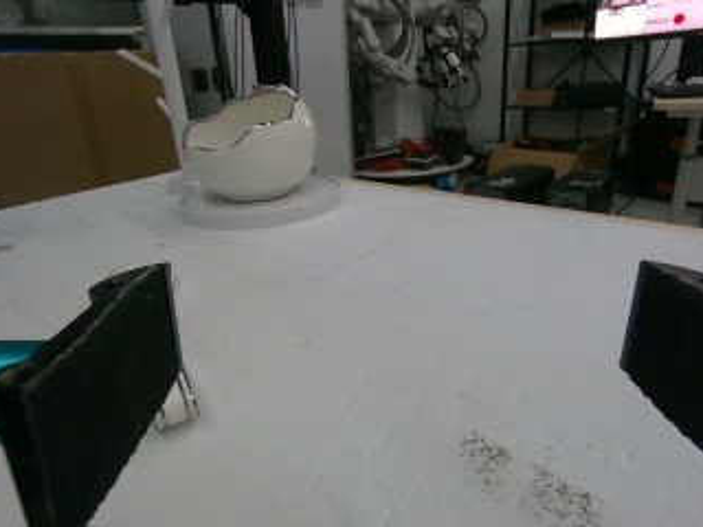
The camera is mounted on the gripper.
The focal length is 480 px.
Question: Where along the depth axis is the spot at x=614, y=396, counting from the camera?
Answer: I'd estimate 19.6 centimetres.

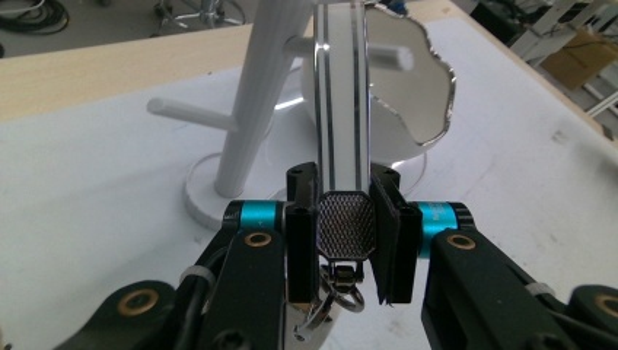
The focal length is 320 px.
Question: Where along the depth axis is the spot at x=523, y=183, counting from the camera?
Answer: I'd estimate 39.2 centimetres.

